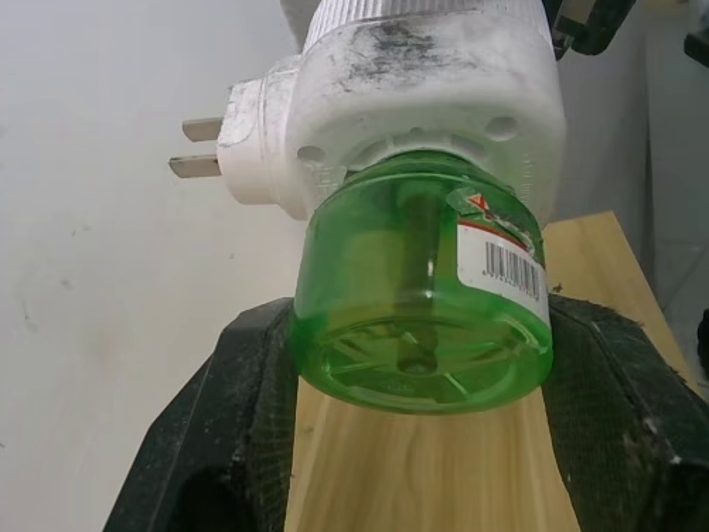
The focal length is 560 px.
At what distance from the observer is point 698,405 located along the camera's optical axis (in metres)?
0.063

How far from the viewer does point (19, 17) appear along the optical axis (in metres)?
0.284

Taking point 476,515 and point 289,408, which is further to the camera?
point 476,515

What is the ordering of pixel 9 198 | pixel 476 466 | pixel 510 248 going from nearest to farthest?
pixel 510 248 → pixel 9 198 → pixel 476 466

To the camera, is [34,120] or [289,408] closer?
[289,408]

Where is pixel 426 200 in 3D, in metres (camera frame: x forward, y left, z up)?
(0.083, -0.011, 0.010)

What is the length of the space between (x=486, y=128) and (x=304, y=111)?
0.031 m

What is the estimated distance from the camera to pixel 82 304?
0.288m

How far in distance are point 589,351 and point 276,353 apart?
0.143 ft

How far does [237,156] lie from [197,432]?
6.5 centimetres

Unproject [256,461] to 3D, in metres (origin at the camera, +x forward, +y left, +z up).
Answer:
(0.065, 0.011, -0.023)

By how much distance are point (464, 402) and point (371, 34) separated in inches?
2.53

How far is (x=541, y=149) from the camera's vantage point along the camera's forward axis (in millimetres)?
97

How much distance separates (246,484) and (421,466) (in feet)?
0.990

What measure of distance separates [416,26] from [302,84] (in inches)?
0.87

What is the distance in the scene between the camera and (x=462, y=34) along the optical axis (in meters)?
0.094

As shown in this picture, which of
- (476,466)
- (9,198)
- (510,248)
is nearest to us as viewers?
(510,248)

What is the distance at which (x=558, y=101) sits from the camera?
99 millimetres

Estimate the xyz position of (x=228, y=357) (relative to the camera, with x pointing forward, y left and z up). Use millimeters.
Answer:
(76, 17, -12)

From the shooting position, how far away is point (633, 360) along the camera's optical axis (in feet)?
0.230

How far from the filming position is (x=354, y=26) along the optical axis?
0.098 m

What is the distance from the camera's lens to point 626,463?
6.4 centimetres
